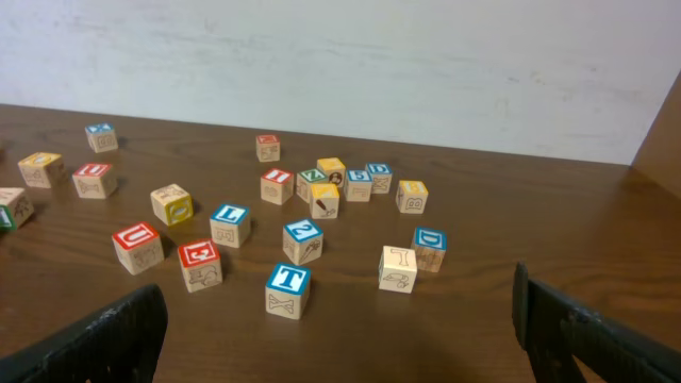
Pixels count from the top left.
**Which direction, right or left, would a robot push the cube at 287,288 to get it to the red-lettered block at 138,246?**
left

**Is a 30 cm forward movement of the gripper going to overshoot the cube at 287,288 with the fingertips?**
yes

